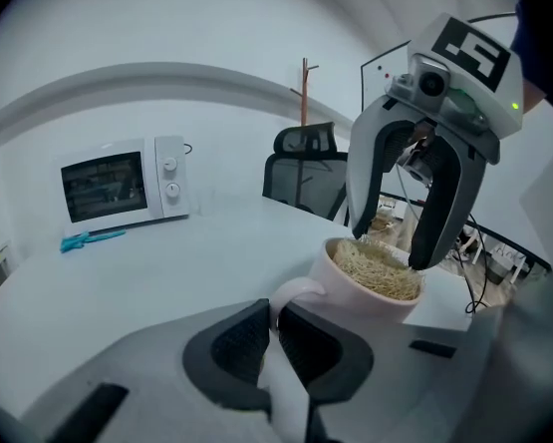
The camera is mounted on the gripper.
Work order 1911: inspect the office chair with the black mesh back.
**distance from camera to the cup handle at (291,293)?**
~0.095m

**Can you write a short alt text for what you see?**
Two grippers work at a white table, one holding a pale pink cup by its handle and the other reaching over it.

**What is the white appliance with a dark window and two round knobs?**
A microwave oven

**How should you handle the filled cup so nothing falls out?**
Keep it upright and move slowly

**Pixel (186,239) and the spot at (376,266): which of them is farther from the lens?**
Pixel (186,239)

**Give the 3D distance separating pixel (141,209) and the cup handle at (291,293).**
~0.486m

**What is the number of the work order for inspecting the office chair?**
The work order number is 1911.

